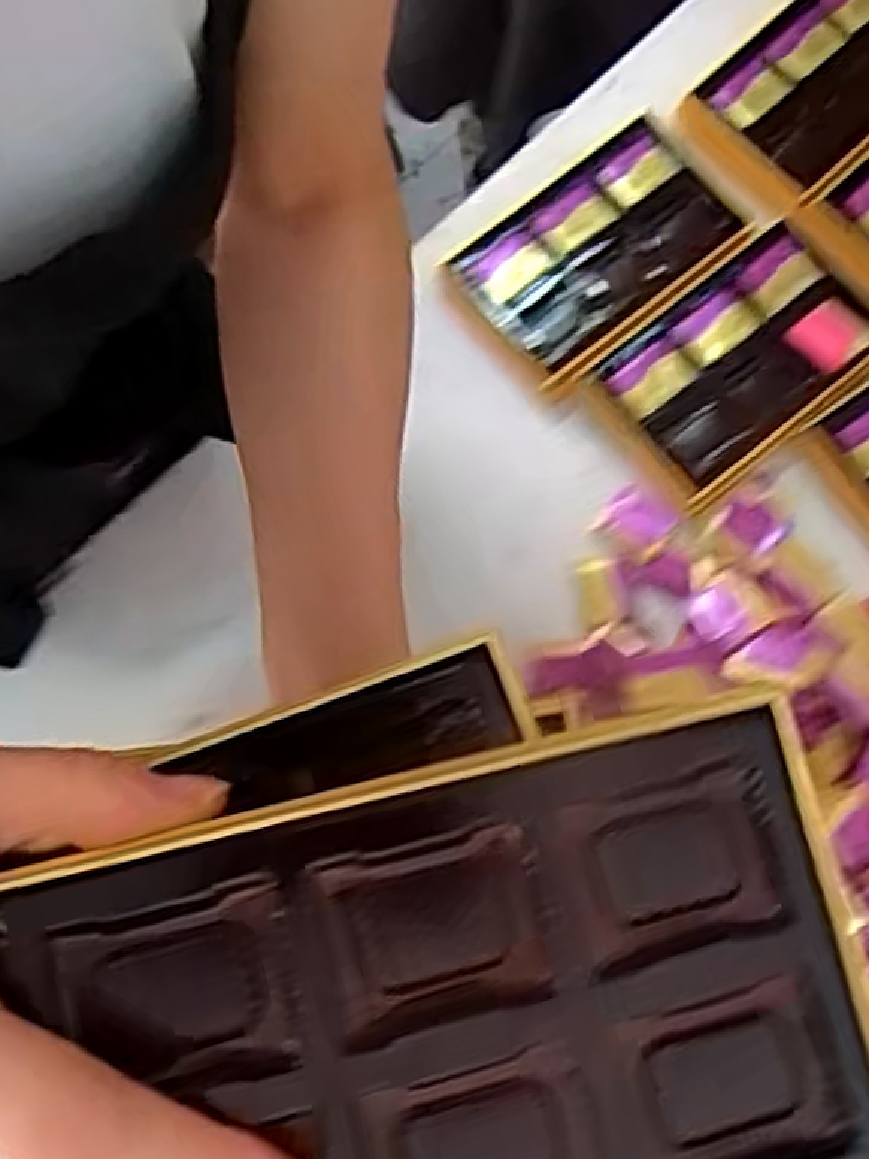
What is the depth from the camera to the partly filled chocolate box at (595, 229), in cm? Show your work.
Edges: (490, 326), (694, 170)
Physical span across the view ≈ 15.4 cm
Apparent span = √((694 - 490)² + (326 - 170)²) = 257 px
Focal length ≈ 1080 px
Distance from the camera = focal length × physical span / apparent span = 1080 × 15.4 / 257 = 64.7 cm
